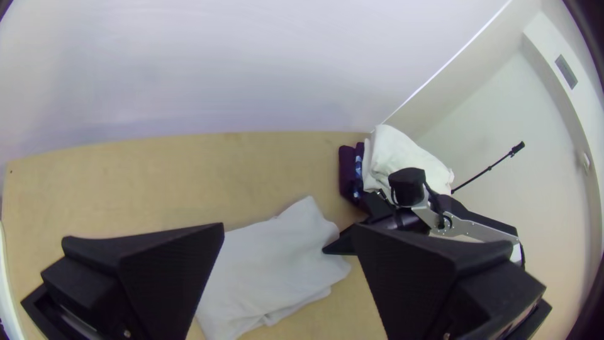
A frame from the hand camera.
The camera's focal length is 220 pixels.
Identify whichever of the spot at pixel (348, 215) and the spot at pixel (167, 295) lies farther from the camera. spot at pixel (348, 215)
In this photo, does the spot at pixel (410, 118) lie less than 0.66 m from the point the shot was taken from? No
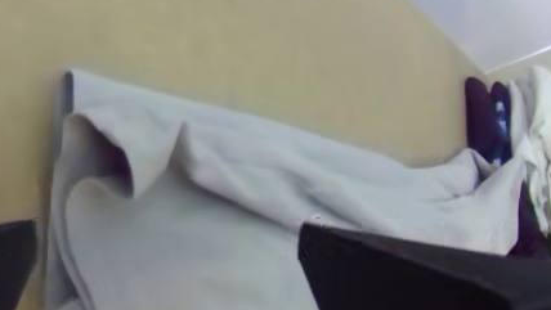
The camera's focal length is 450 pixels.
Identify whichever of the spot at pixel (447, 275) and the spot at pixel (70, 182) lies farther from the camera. spot at pixel (70, 182)
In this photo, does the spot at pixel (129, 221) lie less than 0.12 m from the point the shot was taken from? No
